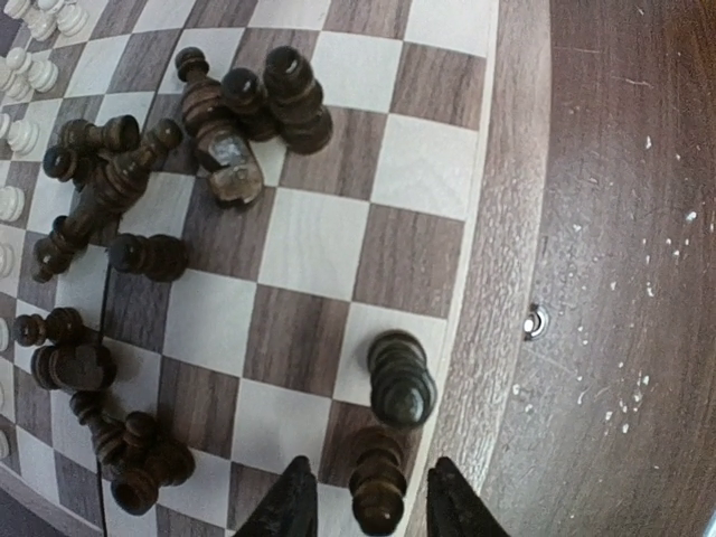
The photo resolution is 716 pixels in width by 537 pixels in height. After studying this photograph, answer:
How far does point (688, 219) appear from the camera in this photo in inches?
5.23

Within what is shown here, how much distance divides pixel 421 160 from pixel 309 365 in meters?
0.072

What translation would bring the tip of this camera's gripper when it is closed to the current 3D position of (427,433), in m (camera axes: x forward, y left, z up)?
(0.018, -0.018, 0.005)

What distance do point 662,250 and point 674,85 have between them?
0.093 m

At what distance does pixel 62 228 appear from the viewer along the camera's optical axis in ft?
0.333

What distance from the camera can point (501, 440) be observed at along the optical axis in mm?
133

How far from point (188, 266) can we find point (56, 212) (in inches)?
2.86

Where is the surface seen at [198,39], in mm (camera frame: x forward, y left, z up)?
(116, 66, 93)

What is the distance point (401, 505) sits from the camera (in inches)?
2.92

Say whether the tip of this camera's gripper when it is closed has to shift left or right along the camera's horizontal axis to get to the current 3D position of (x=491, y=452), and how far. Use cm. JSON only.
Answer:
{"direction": "right", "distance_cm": 3.9}

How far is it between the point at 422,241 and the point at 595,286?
0.263 ft

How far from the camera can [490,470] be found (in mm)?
133

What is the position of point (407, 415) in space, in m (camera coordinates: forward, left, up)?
(0.064, -0.007, -0.024)

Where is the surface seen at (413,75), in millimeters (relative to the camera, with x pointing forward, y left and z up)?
(113, -15, 68)

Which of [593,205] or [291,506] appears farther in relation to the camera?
[593,205]

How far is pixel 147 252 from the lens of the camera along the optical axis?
0.093 meters

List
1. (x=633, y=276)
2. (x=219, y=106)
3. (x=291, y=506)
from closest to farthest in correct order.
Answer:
1. (x=291, y=506)
2. (x=219, y=106)
3. (x=633, y=276)

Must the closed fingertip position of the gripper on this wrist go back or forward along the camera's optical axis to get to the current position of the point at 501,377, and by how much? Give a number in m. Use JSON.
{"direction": "forward", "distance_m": 0.017}

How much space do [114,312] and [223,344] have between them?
45mm

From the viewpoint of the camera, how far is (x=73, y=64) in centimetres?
11.9

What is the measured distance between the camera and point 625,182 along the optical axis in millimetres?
134

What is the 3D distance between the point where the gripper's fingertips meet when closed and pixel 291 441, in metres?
0.032

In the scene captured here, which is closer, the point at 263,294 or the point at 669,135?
the point at 263,294

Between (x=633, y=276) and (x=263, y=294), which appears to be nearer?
(x=263, y=294)

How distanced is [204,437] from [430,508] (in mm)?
76

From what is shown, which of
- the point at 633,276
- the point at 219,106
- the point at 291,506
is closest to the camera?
the point at 291,506

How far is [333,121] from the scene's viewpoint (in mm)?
114
